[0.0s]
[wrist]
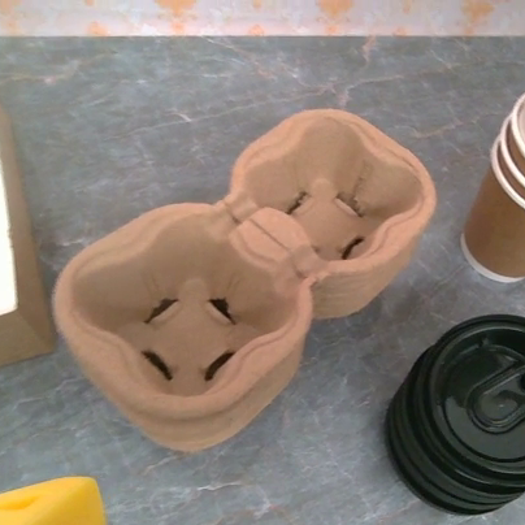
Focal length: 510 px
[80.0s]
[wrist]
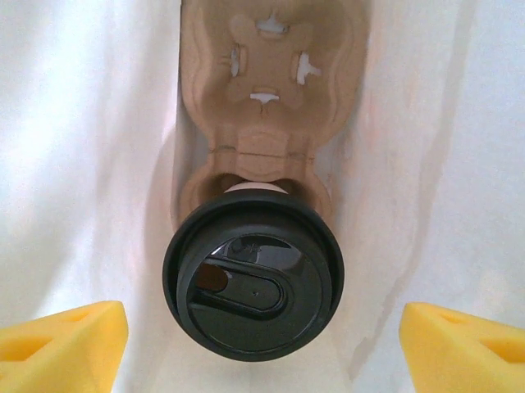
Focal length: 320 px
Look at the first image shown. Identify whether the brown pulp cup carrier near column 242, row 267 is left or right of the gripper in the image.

left

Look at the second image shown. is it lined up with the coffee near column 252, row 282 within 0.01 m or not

no

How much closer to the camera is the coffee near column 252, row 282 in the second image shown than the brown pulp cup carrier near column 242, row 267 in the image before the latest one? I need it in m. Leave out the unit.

0.120

